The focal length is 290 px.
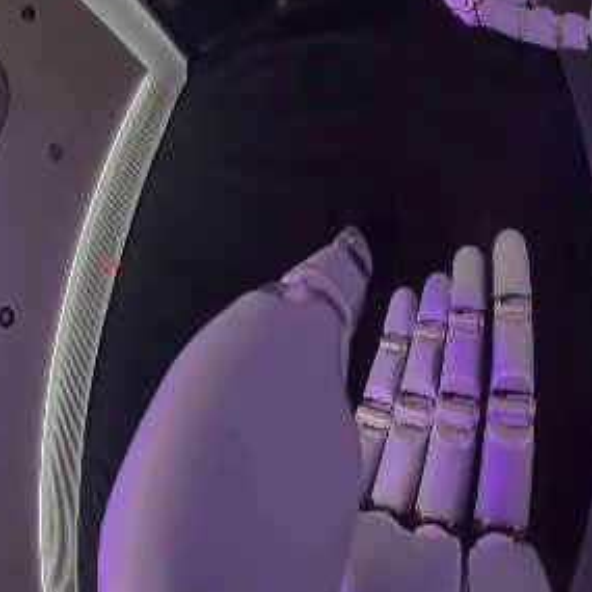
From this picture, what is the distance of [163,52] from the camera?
1.195m

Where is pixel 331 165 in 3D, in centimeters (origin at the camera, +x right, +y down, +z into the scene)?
(9.5, -29.4, 75.7)

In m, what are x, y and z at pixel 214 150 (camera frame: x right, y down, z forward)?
(-0.309, -0.450, 1.016)

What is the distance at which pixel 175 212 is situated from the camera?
3.281 feet

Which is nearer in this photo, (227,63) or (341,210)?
(341,210)

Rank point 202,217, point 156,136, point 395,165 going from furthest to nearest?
1. point 156,136
2. point 202,217
3. point 395,165

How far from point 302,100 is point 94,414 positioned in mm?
1212

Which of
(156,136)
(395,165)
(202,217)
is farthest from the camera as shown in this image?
(156,136)

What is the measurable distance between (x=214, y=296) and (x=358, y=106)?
621mm

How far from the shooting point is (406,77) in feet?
2.444

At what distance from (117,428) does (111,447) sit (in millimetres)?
69

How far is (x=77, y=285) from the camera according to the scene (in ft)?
3.167

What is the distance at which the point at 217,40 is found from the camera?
1.299 meters

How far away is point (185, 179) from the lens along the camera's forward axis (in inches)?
40.89

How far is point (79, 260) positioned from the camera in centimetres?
97.7

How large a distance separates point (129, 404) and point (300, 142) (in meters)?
0.875

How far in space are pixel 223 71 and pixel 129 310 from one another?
0.998 m

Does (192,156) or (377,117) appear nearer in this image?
(377,117)

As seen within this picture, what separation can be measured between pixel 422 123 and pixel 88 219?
4.134 feet

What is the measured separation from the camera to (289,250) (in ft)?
2.381

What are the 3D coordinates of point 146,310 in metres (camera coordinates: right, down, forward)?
(-0.523, 0.029, 0.910)

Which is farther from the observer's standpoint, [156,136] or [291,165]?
[156,136]

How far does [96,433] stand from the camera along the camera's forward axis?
0.875 metres
